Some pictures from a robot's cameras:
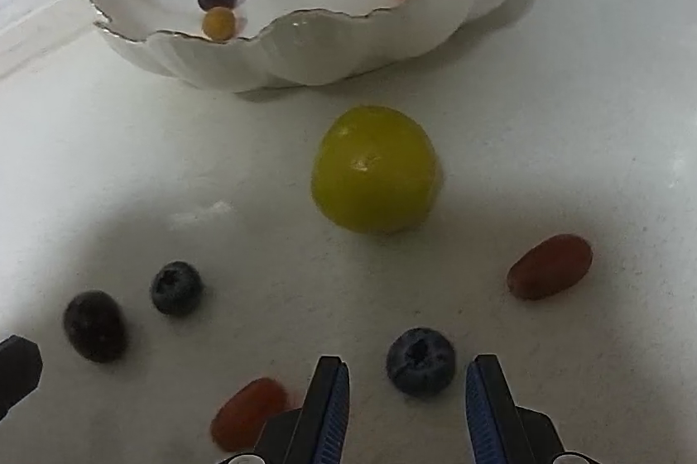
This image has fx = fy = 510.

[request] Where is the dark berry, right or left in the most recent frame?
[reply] Left
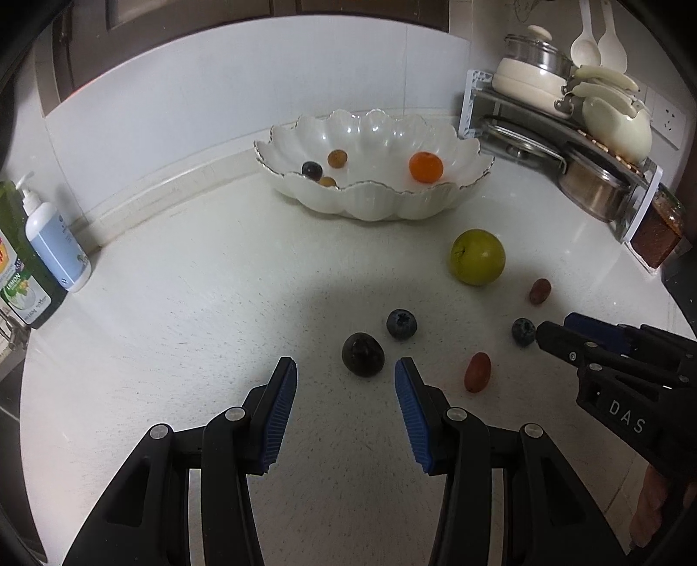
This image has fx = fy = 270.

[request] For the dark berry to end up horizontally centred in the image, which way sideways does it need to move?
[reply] Left
